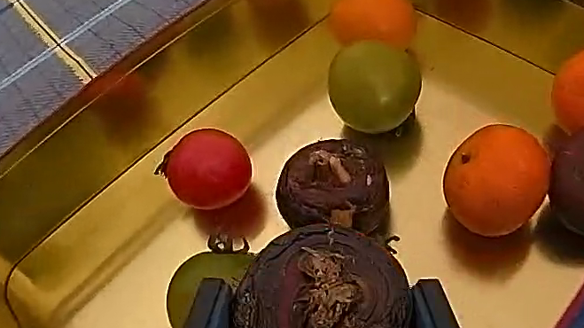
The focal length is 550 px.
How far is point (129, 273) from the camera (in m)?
0.20
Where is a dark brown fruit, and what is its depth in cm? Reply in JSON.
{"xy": [323, 326], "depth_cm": 10.2}
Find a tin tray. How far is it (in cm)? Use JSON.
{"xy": [88, 238], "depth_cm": 21.0}
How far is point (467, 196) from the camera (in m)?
0.17
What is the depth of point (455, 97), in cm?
22.6
